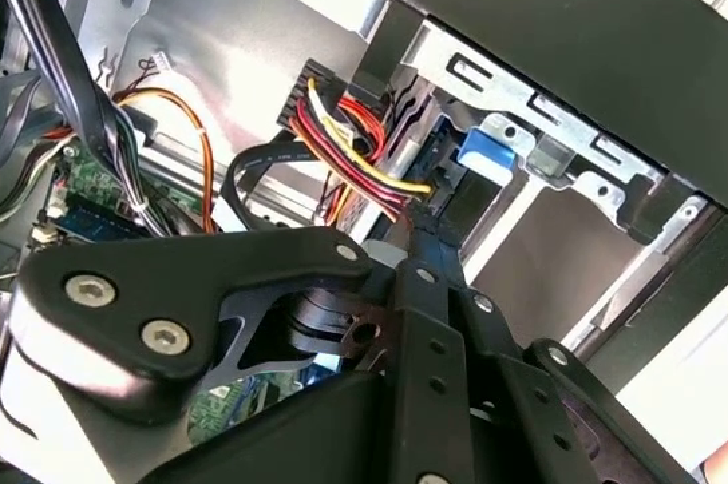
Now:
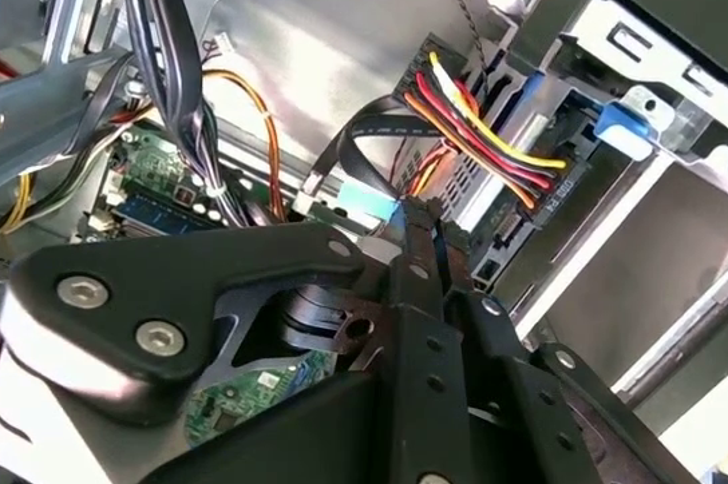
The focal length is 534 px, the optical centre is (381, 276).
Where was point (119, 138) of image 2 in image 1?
[60, 153]
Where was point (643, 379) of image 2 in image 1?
hidden
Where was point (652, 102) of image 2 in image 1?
[511, 129]
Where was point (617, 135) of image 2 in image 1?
[477, 162]
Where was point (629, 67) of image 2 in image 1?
[473, 96]
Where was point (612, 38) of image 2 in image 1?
[451, 68]
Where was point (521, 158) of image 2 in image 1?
[390, 183]
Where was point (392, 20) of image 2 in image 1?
[325, 39]
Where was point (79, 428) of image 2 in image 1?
on the gripper
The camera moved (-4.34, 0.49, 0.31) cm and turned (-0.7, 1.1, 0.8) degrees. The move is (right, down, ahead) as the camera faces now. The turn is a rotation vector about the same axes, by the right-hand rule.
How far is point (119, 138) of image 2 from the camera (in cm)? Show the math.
Same point in image 1: (60, 153)
Lens distortion: small
With the camera's turn undone = (60, 153) rotated by (0.7, -1.1, -0.8) degrees = (43, 149)
Disparity in x = 43 - 119 = -76 px
Pixels from centre = 43 - 381 = -338 px
Depth = (focal length · move right - pixels from centre · move ahead) / disparity = (534 · (-4.34) - (-338) · 0.31) / (-76) = (-2317.56 - (-104.78)) / (-76) = -2212.78 / (-76) = 29.1 cm
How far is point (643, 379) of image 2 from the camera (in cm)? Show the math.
Same point in image 1: hidden, so can't triangulate
Depth by eye ≈ 19.0 cm
